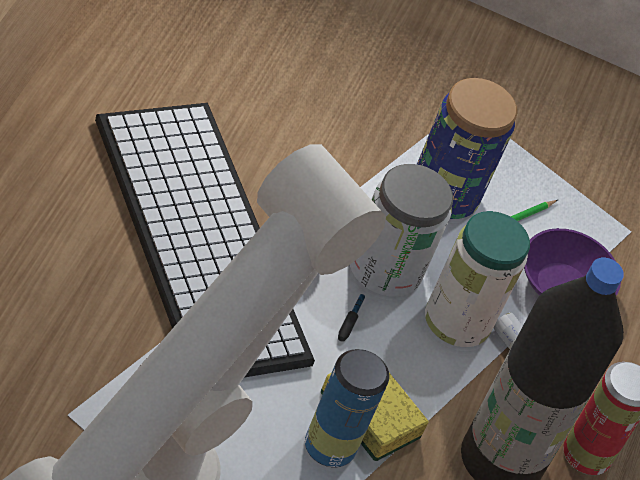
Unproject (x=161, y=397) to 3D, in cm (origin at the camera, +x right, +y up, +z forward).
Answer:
(-12.8, -12.8, 156.6)

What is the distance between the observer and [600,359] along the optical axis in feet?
5.795

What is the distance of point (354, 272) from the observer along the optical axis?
6.753 ft

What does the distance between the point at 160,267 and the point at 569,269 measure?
0.465 m

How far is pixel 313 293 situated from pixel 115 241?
215 millimetres

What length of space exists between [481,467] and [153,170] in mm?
478

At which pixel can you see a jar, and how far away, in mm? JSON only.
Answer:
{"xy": [470, 140], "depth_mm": 2049}

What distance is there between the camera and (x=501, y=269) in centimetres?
193.8

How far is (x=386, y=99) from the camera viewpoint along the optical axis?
2250mm

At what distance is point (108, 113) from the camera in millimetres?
2113

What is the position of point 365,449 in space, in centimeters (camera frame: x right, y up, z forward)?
(4.5, -20.9, 192.6)

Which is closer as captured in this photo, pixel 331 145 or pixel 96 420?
pixel 96 420

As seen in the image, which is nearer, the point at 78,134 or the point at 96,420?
the point at 96,420

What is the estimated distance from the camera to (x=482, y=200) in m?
2.183

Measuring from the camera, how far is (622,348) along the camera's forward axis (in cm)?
209.4

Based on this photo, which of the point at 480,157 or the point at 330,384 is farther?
the point at 480,157

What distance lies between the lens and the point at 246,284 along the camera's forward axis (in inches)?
62.34

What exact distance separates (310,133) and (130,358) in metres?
0.392
